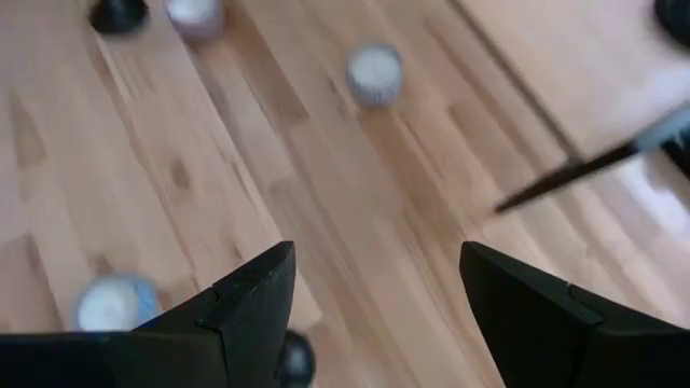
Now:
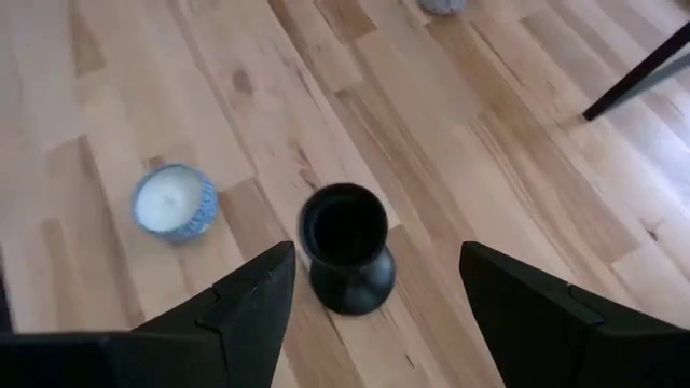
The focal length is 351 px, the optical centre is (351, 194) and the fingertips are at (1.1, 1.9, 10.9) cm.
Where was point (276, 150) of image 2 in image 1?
[212, 247]
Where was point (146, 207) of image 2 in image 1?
[89, 316]
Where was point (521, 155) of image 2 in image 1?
[435, 251]
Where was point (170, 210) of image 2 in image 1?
[112, 319]
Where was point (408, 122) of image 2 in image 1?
[334, 218]
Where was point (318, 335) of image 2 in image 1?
out of view
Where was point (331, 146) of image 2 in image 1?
[262, 242]
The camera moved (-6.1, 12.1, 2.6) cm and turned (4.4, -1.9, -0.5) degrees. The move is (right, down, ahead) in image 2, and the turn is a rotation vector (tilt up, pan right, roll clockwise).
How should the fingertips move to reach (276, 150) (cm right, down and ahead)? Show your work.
In image 1: (212, 247)
Lens distortion: small
Without the rotation = (212, 247) rotated by (-4.4, 1.9, 0.5) degrees = (223, 273)
Parallax in y = 273 − 150 = 123 px
Pixels from centre = 273 − 194 = 79 px
Depth = (focal length × move down − pixels from centre × move ahead) ÷ parallax = (351 × 12.1 − 79 × 2.6) ÷ 123 = (4247.1 − 205.4) ÷ 123 = 4041.7 ÷ 123 = 32.9 cm
Right of the camera = (x − centre x) × depth ÷ focal length = (276 − 351) × 32.9 ÷ 351 = -7.0 cm
Down from the camera = (y − centre y) × depth ÷ focal length = (150 − 194) × 32.9 ÷ 351 = -4.1 cm
From the fingertips = (right, down, depth) − fingertips = (-7.0, -4.1, 32.9) − (1.1, 1.9, 10.9) = (-8.1, -6.0, 22.0) cm
Between the fingers? no
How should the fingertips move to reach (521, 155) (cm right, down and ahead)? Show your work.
In image 1: (435, 251)
Lens distortion: small
Without the rotation = (435, 251) rotated by (-4.4, 1.9, 0.5) degrees = (448, 280)
Parallax in y = 280 − 155 = 125 px
Pixels from centre = 280 − 194 = 86 px
Depth = (focal length × move down − pixels from centre × move ahead) ÷ parallax = (351 × 12.1 − 86 × 2.6) ÷ 125 = (4247.1 − 223.6) ÷ 125 = 4023.5 ÷ 125 = 32.2 cm
Right of the camera = (x − centre x) × depth ÷ focal length = (521 − 351) × 32.2 ÷ 351 = 15.6 cm
Down from the camera = (y − centre y) × depth ÷ focal length = (155 − 194) × 32.2 ÷ 351 = -3.6 cm
From the fingertips = (right, down, depth) − fingertips = (15.6, -3.6, 32.2) − (1.1, 1.9, 10.9) = (14.5, -5.5, 21.3) cm
Between the fingers? no
